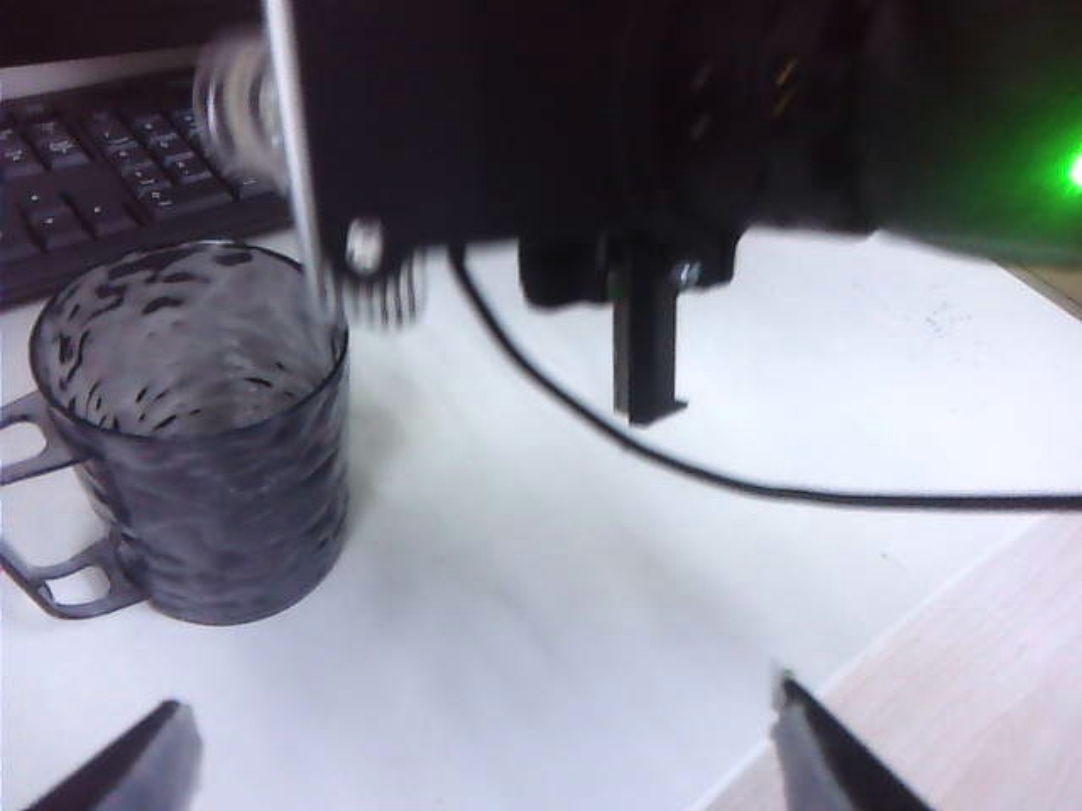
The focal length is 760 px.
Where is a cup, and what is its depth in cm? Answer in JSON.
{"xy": [190, 362], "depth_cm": 25.4}
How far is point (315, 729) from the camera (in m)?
0.234
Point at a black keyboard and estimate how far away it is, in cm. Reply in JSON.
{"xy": [110, 176], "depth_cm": 34.7}
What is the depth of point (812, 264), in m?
0.451
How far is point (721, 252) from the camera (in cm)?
18.6
